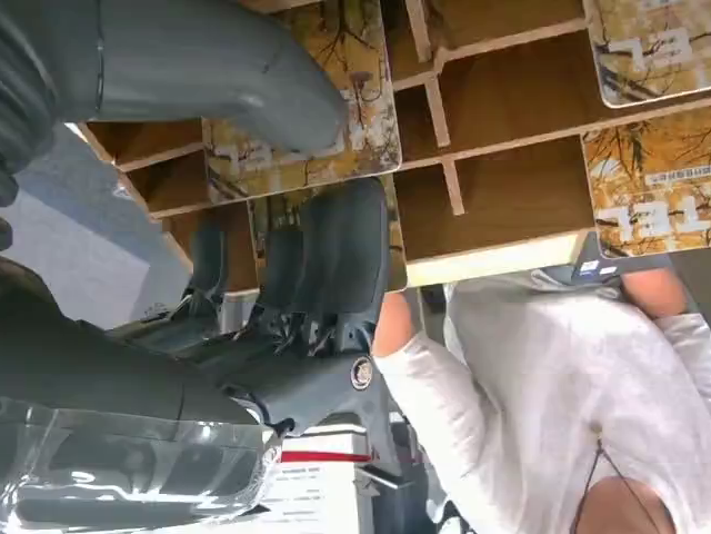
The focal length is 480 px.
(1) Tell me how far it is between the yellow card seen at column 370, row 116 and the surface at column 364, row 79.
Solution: Looks like 0.4 inches.
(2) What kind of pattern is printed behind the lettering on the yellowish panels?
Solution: The panels show bare, dark tree branches against a golden-yellow background.
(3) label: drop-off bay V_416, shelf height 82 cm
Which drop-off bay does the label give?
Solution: The label gives drop-off bay V_416.
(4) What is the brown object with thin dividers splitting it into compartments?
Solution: It is a wooden shelf or rack divided into compartments.
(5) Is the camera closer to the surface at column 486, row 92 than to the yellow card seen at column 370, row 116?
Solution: No.
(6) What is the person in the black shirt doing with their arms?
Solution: The shirt is white, not black.
